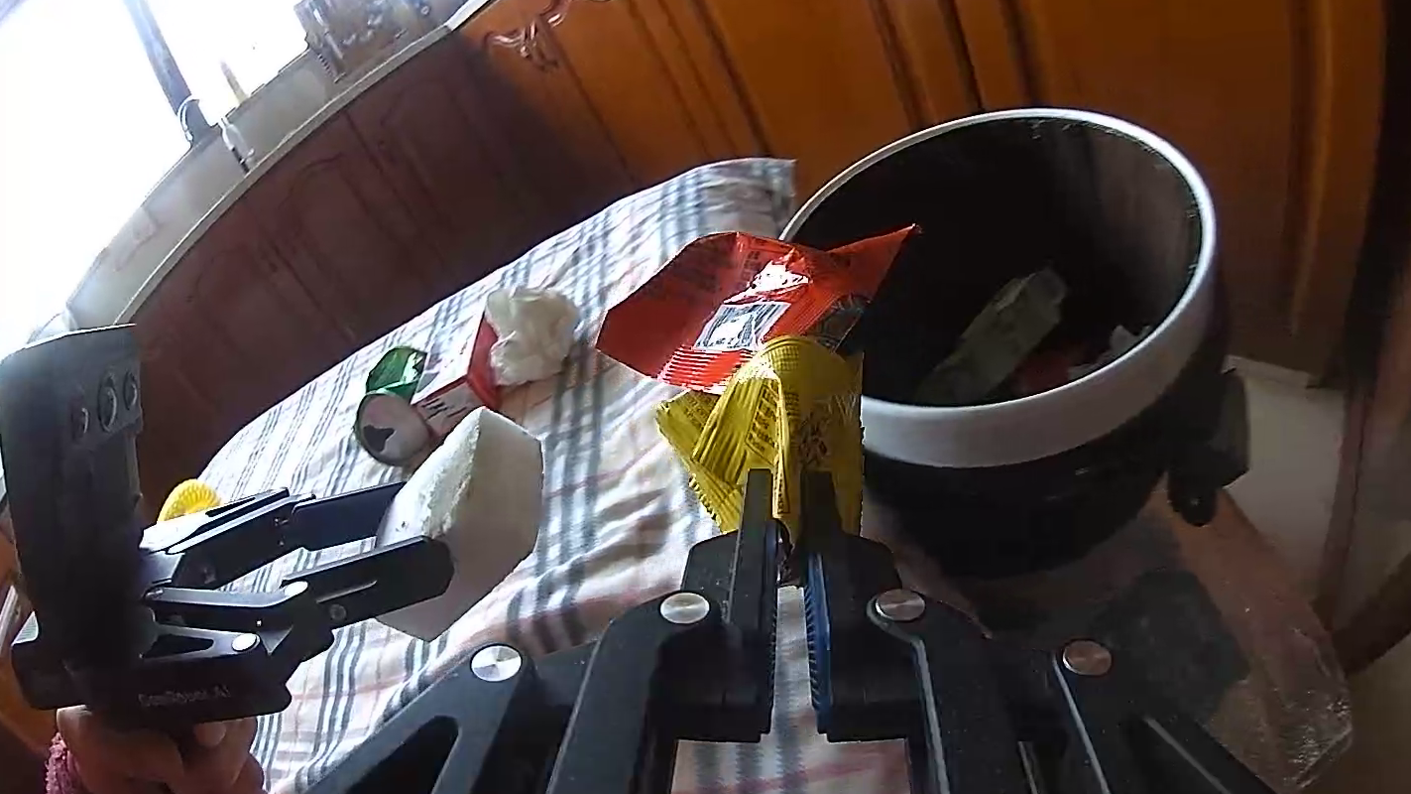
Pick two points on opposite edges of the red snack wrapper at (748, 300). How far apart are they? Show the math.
Actual size ≈ 9.1 cm
Edges: (603, 353), (904, 245)
Apparent size = √((904 - 603)² + (353 - 245)²) = 320 px
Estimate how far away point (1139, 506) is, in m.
0.211
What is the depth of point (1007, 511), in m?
0.201
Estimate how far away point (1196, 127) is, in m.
0.477
